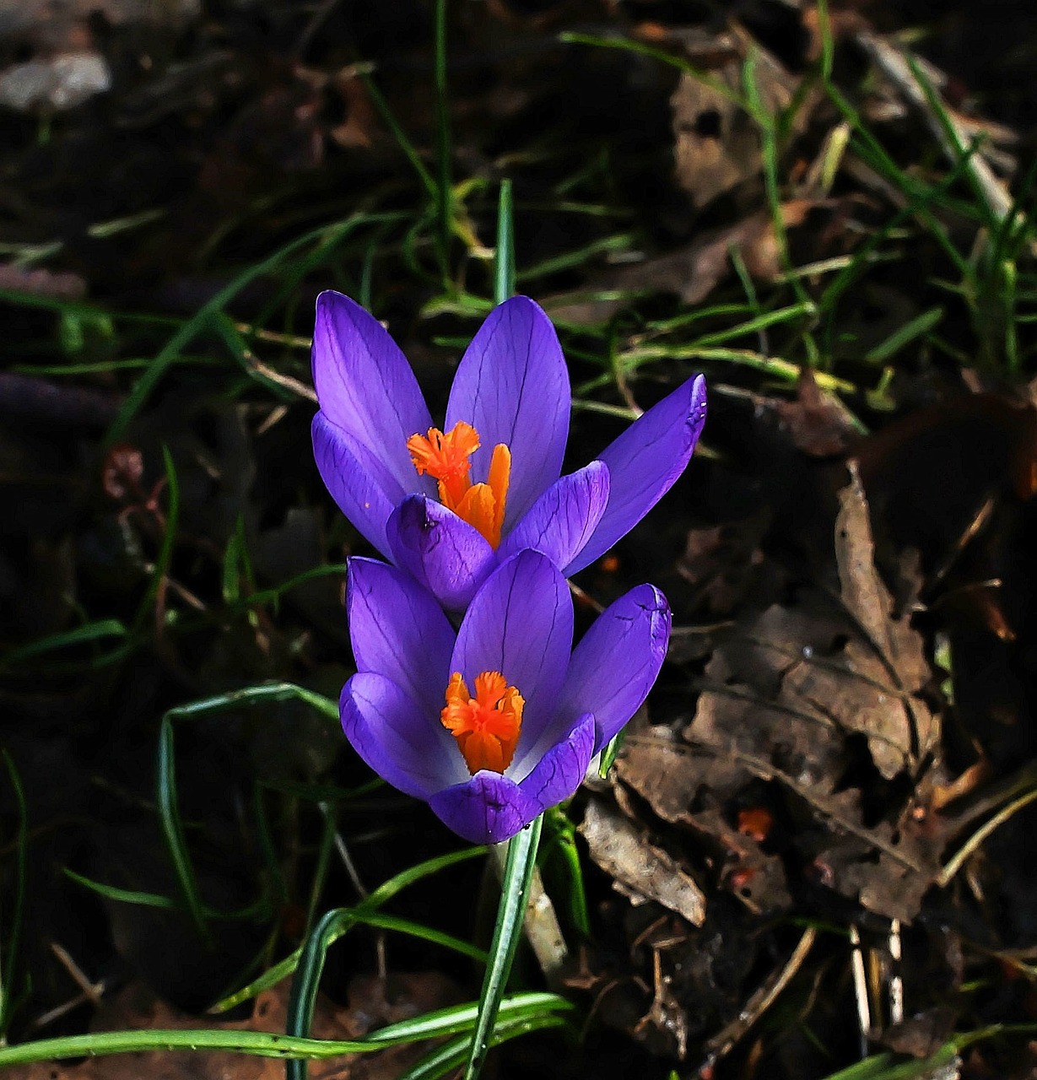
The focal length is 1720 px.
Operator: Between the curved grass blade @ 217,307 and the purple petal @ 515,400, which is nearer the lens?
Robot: Closer: the purple petal
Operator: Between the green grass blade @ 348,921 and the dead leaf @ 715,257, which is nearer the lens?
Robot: Closer: the green grass blade
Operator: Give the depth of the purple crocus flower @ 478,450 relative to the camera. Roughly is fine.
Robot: Maybe 24 cm.
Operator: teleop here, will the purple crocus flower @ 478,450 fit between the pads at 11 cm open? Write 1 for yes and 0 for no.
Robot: 1
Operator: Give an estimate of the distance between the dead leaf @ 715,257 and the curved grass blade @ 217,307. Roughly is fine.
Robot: Close to 9 cm.
